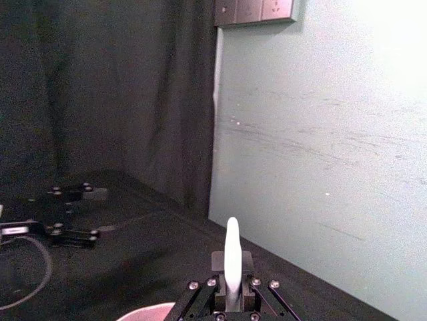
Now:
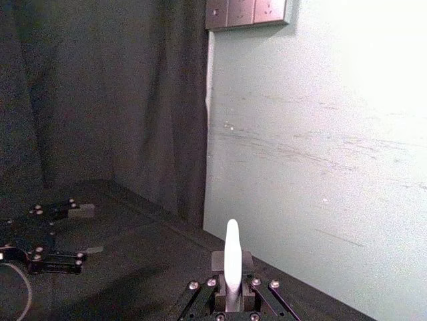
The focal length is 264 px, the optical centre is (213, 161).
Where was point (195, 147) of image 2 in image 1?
[202, 141]
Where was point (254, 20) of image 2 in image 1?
[262, 17]
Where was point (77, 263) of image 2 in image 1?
[91, 238]
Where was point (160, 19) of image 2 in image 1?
[171, 16]
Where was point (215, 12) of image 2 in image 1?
[224, 9]
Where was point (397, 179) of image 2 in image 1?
[398, 174]
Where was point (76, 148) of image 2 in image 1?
[88, 139]
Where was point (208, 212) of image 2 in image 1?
[213, 204]
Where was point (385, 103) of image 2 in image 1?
[387, 100]
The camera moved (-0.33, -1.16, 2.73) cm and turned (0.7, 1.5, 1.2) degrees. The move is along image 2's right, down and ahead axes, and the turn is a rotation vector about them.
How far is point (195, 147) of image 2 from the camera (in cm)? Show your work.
Same point in image 1: (202, 141)
Lens distortion: small
Corrected for the turn = (202, 141) rotated by (-0.7, -1.5, -1.2) degrees = (195, 145)
Parallax in y = 145 − 147 = -2 px, too small to triangulate
Estimated depth ≈ 89.5 cm
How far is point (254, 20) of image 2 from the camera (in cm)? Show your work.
Same point in image 1: (262, 17)
Lens distortion: small
Corrected for the turn = (262, 17) rotated by (-0.7, -1.5, -1.2) degrees = (252, 21)
Parallax in x = 252 − 254 = -2 px, too small to triangulate
Estimated depth ≈ 70.4 cm
